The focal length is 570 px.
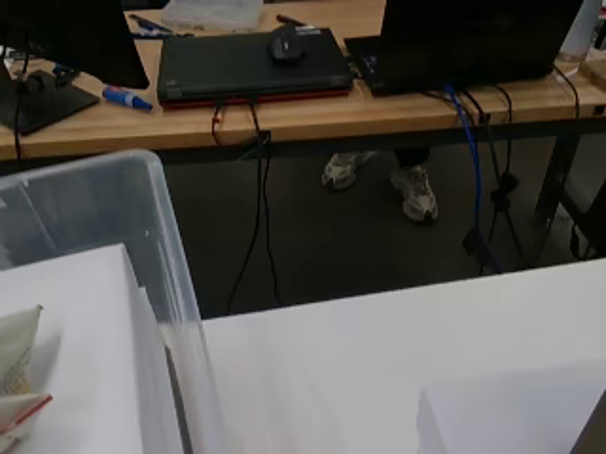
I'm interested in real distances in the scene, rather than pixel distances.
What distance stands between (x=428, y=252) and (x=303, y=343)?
1.377m

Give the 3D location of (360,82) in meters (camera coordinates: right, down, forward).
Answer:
(0.108, -0.285, 1.129)

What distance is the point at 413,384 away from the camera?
0.528 meters

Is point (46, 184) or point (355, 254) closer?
point (46, 184)

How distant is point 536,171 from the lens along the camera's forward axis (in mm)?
2173

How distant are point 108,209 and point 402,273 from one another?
1.430 m

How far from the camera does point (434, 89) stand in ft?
3.568

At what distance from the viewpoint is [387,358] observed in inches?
21.63

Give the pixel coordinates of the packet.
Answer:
(19, 377)

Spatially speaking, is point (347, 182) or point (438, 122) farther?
point (347, 182)

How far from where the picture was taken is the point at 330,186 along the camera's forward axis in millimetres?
2128

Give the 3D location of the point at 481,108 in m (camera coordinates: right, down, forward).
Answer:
(0.321, -0.216, 1.053)

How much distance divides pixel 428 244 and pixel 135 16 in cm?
111.9

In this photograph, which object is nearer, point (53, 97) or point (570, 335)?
point (570, 335)

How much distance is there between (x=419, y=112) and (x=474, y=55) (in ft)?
0.472

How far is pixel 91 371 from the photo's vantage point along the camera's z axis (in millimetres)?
348

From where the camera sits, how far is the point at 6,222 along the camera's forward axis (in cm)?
45.0

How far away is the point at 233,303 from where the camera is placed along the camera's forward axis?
1.729 meters
